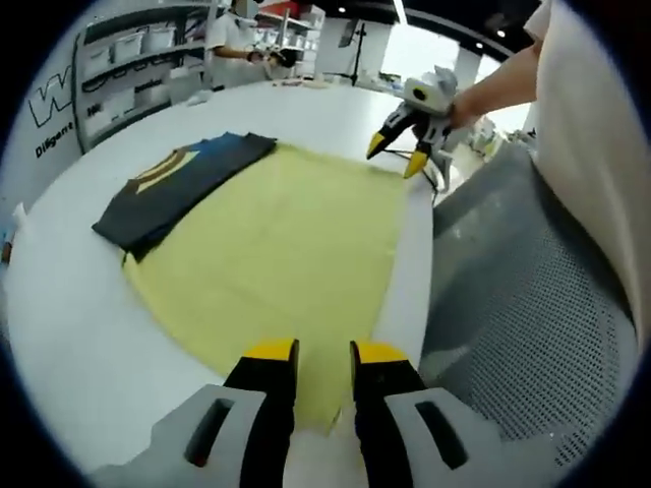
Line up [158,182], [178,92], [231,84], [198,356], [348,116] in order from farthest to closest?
[178,92] → [231,84] → [348,116] → [158,182] → [198,356]

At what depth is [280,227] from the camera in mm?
231

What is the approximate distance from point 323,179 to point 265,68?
1.760m

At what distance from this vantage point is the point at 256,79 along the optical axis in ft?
4.122

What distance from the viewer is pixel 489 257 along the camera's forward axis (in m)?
0.175

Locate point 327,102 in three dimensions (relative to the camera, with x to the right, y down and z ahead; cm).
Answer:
(-1.2, -58.8, 76.1)

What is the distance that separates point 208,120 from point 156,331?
0.609 metres

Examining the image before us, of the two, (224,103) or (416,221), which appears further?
(224,103)

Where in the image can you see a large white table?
(81, 336)

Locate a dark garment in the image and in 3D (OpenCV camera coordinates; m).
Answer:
[183, 183], at (-0.215, -0.089, 0.256)

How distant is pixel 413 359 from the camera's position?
0.506 feet

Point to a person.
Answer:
(234, 41)

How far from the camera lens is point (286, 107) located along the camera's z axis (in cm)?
62.2

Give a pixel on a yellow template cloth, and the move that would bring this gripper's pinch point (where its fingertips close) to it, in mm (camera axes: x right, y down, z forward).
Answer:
[295, 254], offset (-31, -40, 85)

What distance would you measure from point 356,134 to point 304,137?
0.461 feet

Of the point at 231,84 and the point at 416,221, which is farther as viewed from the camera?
the point at 231,84

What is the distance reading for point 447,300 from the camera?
0.196 m

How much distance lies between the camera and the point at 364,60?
3.848m

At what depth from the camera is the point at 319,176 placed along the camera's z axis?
12.37 inches

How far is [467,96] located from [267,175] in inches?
14.74

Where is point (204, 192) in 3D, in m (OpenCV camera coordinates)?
(-0.167, -0.068, 0.248)
